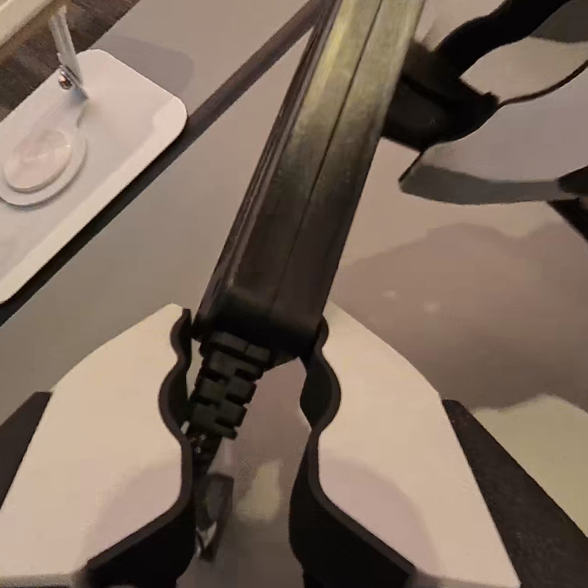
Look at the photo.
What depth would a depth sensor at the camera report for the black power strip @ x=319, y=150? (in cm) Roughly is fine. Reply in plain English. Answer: The black power strip @ x=319, y=150 is at a depth of 12 centimetres.
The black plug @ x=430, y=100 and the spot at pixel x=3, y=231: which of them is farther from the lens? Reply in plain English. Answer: In terms of distance to the camera, between the black plug @ x=430, y=100 and the spot at pixel x=3, y=231 the larger belongs to the spot at pixel x=3, y=231.
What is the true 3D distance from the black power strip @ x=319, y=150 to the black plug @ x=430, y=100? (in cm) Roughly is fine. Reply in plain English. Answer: The distance of the black power strip @ x=319, y=150 from the black plug @ x=430, y=100 is about 6 centimetres.
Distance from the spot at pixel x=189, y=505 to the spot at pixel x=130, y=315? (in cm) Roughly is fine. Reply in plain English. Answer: Measured point to point, the spot at pixel x=130, y=315 and the spot at pixel x=189, y=505 are 27 centimetres apart.
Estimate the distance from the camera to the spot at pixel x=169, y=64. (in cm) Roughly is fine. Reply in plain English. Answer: The spot at pixel x=169, y=64 appears at a camera distance of 42 centimetres.
